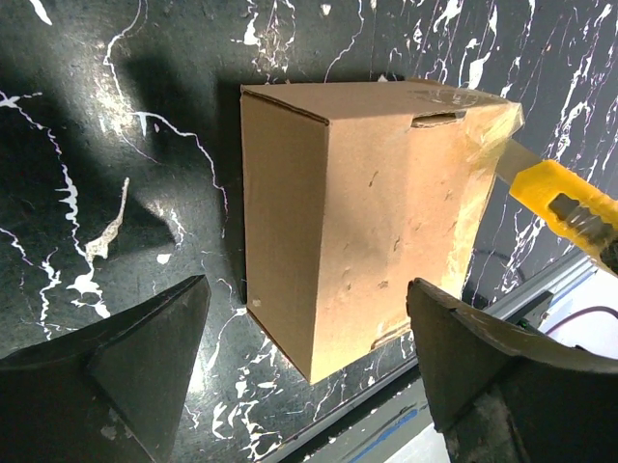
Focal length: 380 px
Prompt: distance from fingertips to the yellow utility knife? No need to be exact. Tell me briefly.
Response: 11 cm from the fingertips.

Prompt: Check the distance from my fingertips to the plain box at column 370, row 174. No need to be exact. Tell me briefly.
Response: My estimate: 5 cm.

